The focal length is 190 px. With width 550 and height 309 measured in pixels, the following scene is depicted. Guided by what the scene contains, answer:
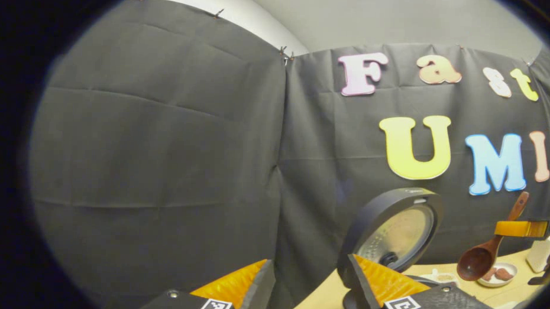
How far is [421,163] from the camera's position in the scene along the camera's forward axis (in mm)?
618

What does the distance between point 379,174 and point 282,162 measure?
518 millimetres

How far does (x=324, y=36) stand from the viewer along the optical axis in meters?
2.401

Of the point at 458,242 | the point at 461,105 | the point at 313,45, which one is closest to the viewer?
the point at 458,242

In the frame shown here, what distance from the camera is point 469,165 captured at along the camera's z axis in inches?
19.10

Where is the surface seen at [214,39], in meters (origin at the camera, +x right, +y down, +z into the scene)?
(-0.353, -0.682, 0.791)

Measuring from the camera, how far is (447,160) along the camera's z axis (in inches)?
21.43

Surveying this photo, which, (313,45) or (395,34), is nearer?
(395,34)

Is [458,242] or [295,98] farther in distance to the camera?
[295,98]

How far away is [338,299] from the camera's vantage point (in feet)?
1.223

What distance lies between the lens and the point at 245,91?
3.061ft

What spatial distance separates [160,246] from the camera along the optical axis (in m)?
0.495

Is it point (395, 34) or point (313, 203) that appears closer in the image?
point (313, 203)

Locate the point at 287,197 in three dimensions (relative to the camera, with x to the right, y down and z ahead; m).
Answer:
(0.059, 0.249, 0.952)

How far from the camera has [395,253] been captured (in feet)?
0.907

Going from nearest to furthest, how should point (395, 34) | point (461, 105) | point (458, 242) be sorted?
point (458, 242), point (461, 105), point (395, 34)

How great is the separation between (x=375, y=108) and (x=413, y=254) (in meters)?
0.771

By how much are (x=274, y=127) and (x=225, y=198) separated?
1.737 ft

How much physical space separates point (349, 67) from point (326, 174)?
74.2 cm

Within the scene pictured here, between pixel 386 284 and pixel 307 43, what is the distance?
3.497 metres

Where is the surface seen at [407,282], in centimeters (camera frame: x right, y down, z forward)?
(7.8, 9.2, 7.0)

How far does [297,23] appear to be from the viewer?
7.193ft

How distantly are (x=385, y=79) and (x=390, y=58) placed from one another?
20.8 centimetres
